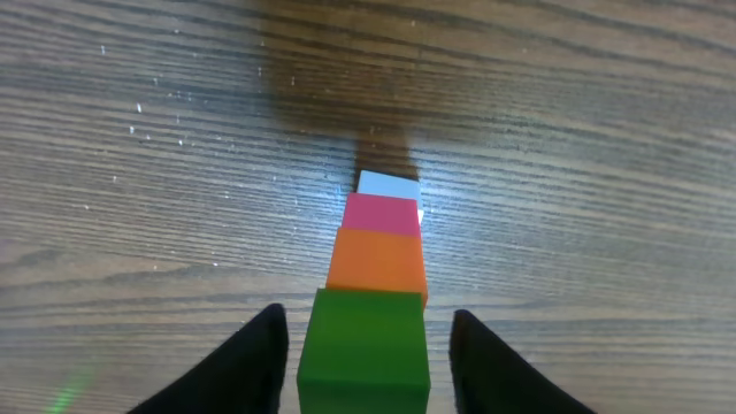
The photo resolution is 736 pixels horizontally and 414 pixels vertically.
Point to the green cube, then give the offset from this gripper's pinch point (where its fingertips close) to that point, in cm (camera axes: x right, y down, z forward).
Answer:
[366,350], offset (0.0, -0.2, -2.2)

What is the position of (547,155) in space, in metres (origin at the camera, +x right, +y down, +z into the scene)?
(0.075, -0.023, 0.155)

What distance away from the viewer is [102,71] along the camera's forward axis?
0.480 feet

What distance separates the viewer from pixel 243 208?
174 mm

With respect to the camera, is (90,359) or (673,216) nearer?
(673,216)

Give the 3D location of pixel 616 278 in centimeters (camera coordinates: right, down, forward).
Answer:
(12.4, 3.3, 18.4)

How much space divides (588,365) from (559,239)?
9.4 cm

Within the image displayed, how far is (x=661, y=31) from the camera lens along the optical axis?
0.13 m

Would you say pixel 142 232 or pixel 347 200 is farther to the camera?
pixel 142 232

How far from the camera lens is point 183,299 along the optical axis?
204 mm

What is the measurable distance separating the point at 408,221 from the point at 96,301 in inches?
7.53

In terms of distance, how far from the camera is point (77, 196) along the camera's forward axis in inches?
6.86

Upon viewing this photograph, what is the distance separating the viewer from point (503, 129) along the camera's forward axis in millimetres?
151

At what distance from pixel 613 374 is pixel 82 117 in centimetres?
30.2

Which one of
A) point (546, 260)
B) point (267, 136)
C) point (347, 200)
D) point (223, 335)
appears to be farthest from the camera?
point (223, 335)

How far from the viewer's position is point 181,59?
14.3 cm

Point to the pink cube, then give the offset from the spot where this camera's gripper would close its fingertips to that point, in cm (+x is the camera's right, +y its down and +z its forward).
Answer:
[382, 215], offset (0.5, -2.9, 2.3)

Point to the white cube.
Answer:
(390, 185)

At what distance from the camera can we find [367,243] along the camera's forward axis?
0.357 ft

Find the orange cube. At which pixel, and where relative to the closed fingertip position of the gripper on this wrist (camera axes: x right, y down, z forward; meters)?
(378, 263), offset (0.003, -0.016, 0.002)

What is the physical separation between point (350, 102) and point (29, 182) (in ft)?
0.50
